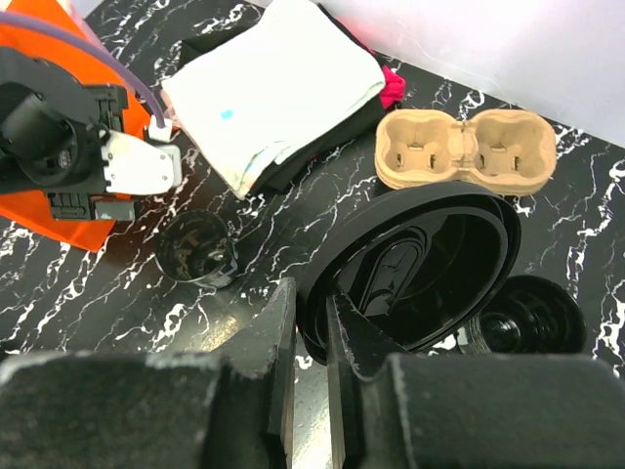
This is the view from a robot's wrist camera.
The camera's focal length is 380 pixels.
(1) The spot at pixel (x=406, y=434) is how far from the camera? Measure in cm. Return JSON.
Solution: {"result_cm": 3.6}
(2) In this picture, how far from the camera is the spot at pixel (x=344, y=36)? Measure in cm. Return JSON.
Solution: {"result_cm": 55.3}
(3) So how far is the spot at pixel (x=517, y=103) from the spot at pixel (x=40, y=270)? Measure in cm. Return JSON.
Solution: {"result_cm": 74.3}
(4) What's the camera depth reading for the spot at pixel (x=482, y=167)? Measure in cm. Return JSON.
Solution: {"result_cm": 50.1}
